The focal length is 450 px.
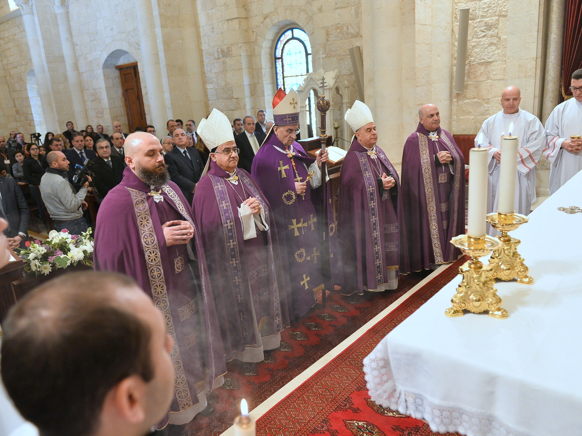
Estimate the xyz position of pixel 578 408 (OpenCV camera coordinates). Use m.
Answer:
(0.80, 0.53, 1.28)

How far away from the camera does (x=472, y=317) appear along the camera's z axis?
67.8 inches

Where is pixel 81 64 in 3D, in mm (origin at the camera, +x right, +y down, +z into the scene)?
(-6891, -5072, 14386)

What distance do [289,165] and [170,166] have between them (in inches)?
109

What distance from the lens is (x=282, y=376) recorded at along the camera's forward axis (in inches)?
129

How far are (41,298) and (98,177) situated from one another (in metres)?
5.79

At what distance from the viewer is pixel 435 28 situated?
7142 mm

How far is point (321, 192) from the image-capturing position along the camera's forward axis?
4508mm

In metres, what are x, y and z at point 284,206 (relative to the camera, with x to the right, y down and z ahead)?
(-0.07, -0.11, 4.06)

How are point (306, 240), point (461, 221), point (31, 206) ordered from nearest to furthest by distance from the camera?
point (306, 240), point (461, 221), point (31, 206)

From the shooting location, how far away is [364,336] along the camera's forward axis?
12.1 ft

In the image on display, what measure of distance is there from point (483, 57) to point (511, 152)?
20.8 feet

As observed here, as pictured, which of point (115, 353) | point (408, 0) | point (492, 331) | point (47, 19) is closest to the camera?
point (115, 353)

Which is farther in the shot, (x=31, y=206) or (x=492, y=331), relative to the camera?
(x=31, y=206)

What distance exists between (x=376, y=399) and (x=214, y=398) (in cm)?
174

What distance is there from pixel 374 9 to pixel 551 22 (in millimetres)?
2642

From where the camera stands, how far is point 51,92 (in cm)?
1424

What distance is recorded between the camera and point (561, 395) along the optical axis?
1.30 meters

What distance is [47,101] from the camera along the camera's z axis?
14394mm

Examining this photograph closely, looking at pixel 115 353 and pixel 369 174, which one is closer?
pixel 115 353

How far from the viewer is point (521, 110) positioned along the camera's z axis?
18.1 ft

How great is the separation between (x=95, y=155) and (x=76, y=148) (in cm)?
47
